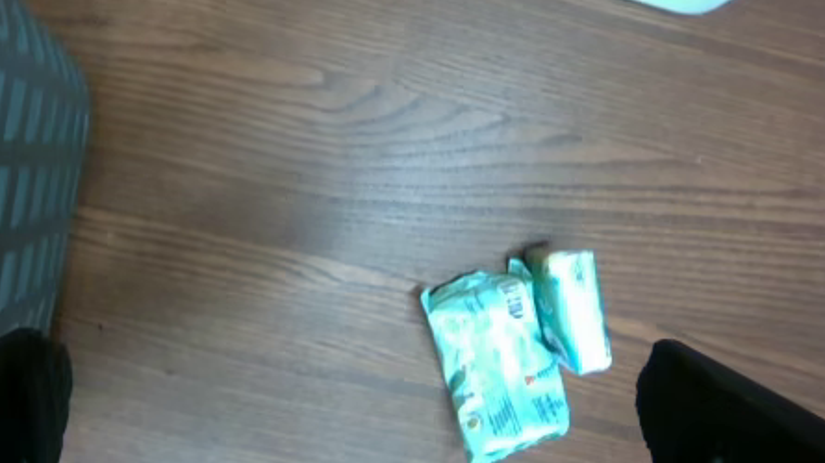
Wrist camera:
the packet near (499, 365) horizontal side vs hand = right
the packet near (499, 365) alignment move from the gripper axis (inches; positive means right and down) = [3.8, 8.6]
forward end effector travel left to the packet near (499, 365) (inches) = 8.5
